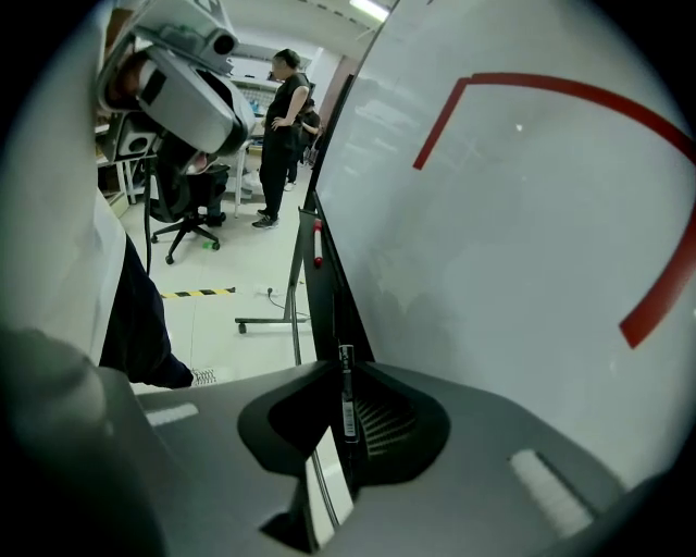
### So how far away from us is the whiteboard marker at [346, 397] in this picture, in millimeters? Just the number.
101

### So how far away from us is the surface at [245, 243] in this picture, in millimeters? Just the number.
1213

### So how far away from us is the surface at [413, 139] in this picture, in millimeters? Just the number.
101

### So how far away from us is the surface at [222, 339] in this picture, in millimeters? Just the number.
711

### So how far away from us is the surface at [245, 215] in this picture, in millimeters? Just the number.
1441

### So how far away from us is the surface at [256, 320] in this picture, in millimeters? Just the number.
793

